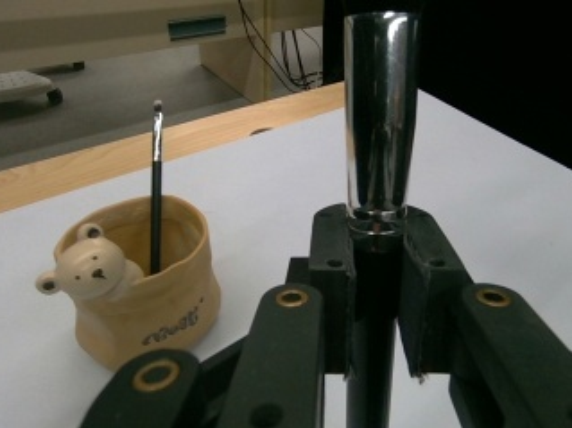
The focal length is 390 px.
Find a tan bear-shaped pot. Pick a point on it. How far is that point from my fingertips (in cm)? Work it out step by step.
Where the fingertips would meet: at (363, 240), depth ~ 11.4 cm
Tan bear-shaped pot: at (144, 314), depth ~ 20.3 cm
Ahead = object depth - fingertip depth = 20.3 - 11.4 = 8.9 cm
Right of the fingertips ~ -10.7 cm
Down from the fingertips ~ 4.5 cm
Distance = sqrt(ahead**2 + right**2 + down**2) = sqrt(8.9**2 + (-10.7)**2 + 4.5**2) = 14.6 cm
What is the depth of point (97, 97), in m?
1.676
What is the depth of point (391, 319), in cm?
9.5
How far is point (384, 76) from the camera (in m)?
0.079
